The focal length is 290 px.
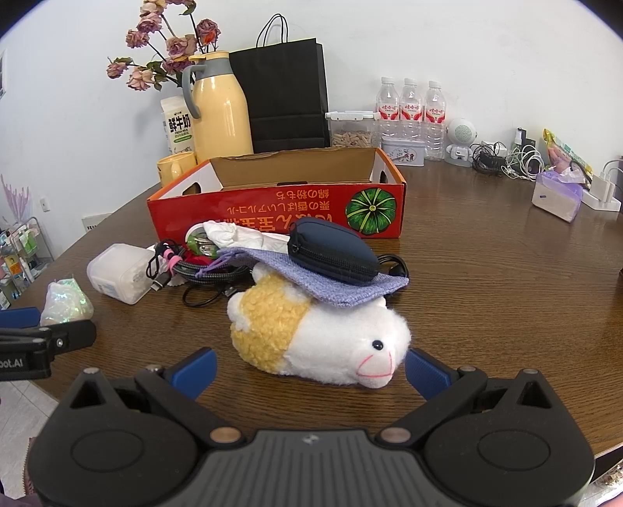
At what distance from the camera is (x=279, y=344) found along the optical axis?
0.553 ft

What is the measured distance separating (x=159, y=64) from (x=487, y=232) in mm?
882

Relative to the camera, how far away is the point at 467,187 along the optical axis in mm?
516

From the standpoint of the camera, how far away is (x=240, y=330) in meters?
0.174

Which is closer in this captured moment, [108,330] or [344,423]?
[344,423]

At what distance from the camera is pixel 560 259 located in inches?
11.36

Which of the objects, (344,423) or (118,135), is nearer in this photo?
(344,423)

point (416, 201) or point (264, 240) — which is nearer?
point (264, 240)

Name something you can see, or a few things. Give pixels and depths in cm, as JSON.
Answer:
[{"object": "plush sheep", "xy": [319, 335], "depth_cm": 16.8}, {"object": "open red cardboard box", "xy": [273, 211], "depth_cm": 33.2}, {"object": "purple pouch", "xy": [312, 273], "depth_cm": 19.4}]

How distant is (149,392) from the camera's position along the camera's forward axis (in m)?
0.069

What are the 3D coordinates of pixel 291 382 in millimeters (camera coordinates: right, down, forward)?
(-15, 70, 194)

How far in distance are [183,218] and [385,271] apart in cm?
25.6

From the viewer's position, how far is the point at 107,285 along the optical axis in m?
0.258

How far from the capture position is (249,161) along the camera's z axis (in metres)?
0.509

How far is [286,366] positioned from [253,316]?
1.45 inches

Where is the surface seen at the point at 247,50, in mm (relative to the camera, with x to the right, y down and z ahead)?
(-165, -588, 550)

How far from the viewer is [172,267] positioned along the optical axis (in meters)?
0.270
